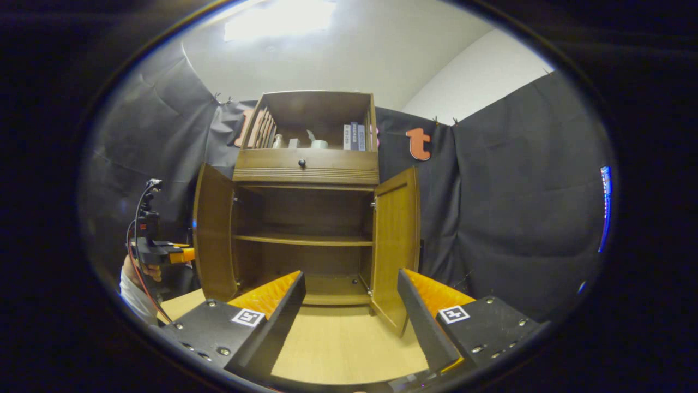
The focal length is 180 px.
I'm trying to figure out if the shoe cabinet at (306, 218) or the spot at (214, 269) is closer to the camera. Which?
The spot at (214, 269) is nearer.
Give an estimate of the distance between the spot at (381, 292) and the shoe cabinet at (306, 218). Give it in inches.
Straight line: 23.7 in.
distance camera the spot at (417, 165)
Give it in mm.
Roughly 1122 mm.
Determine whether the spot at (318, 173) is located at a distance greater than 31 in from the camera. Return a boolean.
false
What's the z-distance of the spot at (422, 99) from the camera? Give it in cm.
Estimated at 187.1 cm.
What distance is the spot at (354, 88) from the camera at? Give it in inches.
That's 79.5 in.
